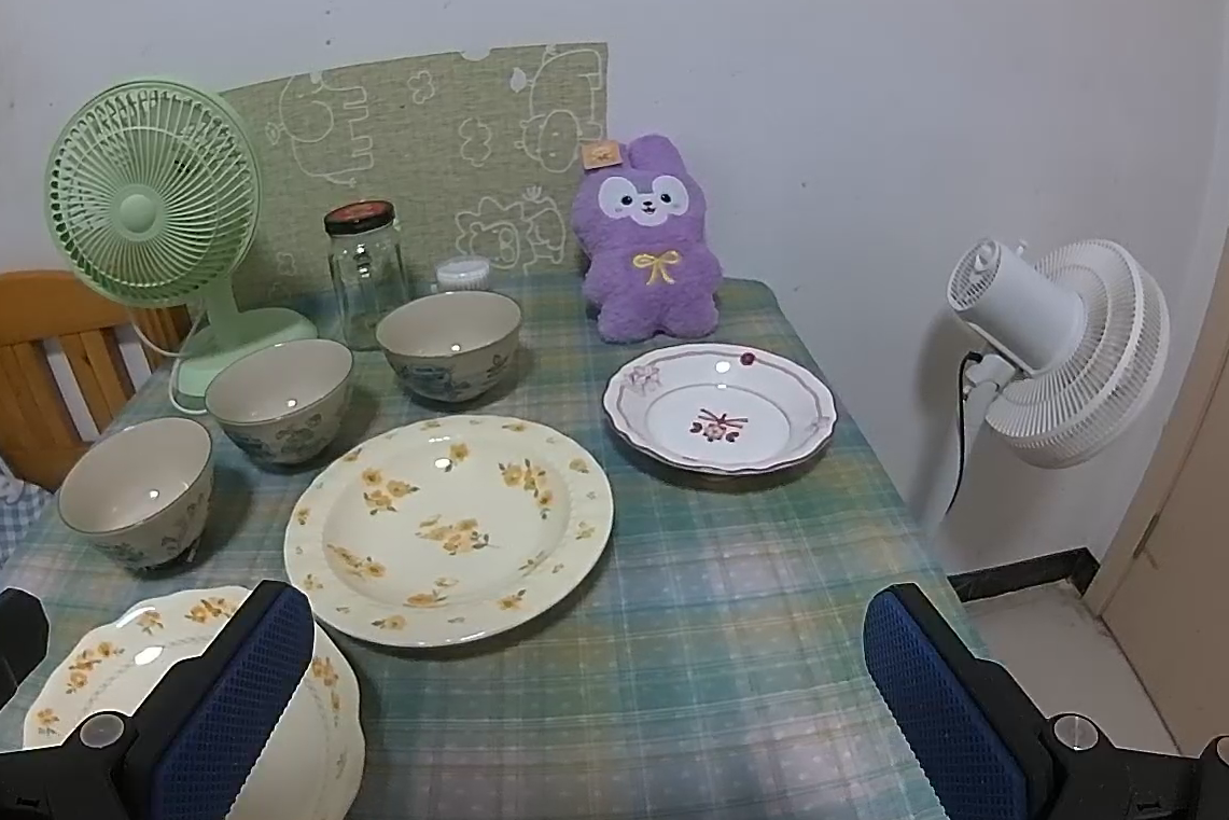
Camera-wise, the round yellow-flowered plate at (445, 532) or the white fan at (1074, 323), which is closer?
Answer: round yellow-flowered plate
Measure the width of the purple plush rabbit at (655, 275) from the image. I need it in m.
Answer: 0.117
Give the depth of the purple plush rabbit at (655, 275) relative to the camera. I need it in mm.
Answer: 616
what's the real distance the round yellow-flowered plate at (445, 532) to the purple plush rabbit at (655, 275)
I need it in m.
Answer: 0.324
